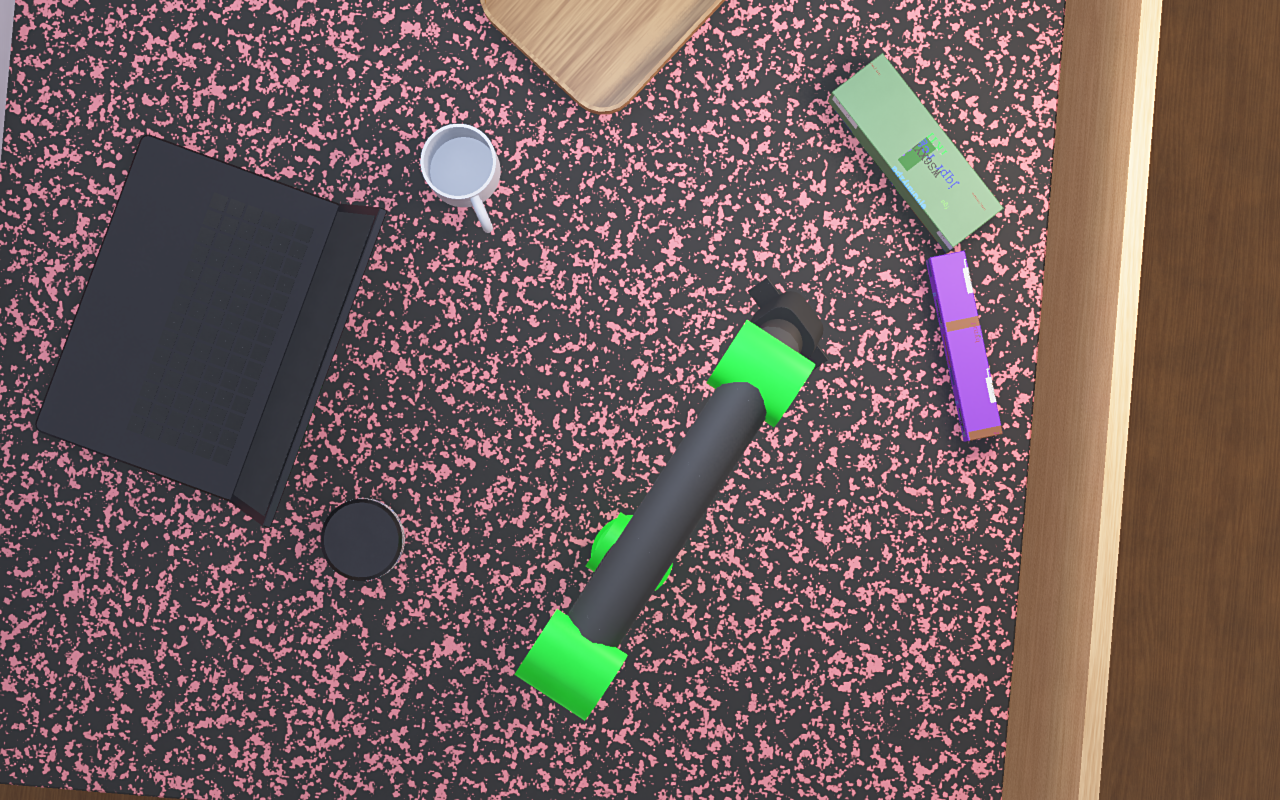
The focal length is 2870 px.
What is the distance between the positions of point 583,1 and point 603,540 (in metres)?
0.57

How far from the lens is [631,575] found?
239.2 cm

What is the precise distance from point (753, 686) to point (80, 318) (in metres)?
0.80

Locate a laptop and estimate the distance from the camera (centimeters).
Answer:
[209, 325], 298.5 centimeters

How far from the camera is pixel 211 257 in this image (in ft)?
9.80

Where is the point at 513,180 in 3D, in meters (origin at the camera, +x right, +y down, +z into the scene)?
(-0.132, -0.230, 3.001)

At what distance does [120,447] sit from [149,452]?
0.100ft

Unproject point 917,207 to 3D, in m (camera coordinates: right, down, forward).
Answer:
(0.286, -0.198, 2.953)

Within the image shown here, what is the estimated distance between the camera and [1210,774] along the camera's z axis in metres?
3.73

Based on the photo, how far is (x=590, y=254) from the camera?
2998 mm

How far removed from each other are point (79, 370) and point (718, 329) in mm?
667

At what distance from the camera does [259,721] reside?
298.6cm

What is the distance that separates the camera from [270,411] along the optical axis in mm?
2943

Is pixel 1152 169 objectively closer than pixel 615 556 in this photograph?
No

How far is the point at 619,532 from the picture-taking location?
2869 mm

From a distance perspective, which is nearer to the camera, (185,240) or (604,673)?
(604,673)

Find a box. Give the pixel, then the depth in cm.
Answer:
(914, 153), 292.9 cm

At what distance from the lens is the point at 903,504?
2991 millimetres

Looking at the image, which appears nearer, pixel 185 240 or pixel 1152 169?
pixel 185 240
